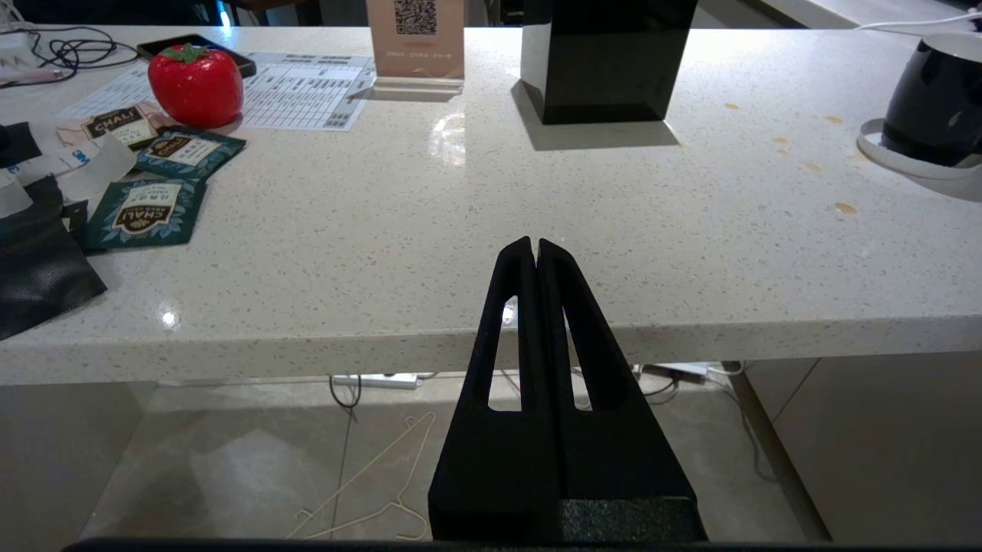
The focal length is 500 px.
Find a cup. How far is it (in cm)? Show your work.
Pixel: (932, 100)
Edge pixels: (932, 34), (932, 162)
Size in pixels = 162 − 34 = 128 px
True size ≈ 11.0 cm
Depth = focal length × true size ÷ size in pixels = 500 × 11.0 ÷ 128 = 43.0 cm
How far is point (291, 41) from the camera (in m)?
0.702
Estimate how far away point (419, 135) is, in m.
0.498
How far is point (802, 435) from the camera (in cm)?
102.7
